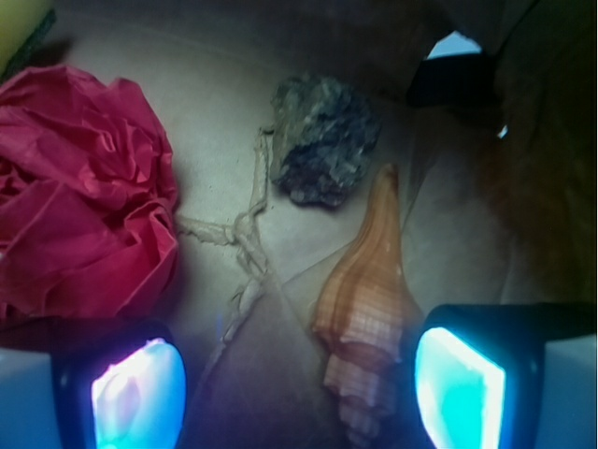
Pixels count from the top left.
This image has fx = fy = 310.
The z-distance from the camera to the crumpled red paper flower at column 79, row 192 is 6.1 centimetres.
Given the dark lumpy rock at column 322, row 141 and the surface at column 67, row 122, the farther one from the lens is the dark lumpy rock at column 322, row 141.
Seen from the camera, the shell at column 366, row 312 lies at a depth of 8.2 centimetres.
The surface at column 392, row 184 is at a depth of 10.6 centimetres.
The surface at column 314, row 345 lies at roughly 9.7 centimetres from the camera.
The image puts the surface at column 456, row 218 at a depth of 9.9 centimetres.
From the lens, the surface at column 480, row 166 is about 9.7 centimetres away.
